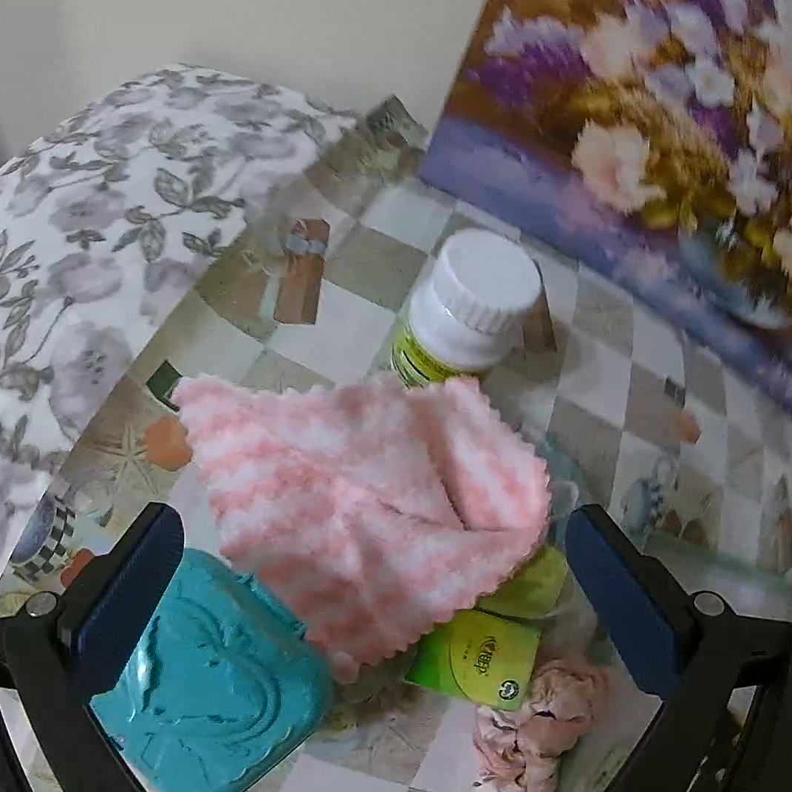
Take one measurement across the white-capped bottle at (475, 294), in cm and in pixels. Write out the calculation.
Actual size ≈ 8.0 cm
Edges: (437, 380), (501, 236)
Size in the image = √((501 - 437)² + (380 - 236)²) = 158 px
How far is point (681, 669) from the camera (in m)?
0.051
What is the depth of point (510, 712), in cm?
18.2
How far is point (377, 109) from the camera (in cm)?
37.8
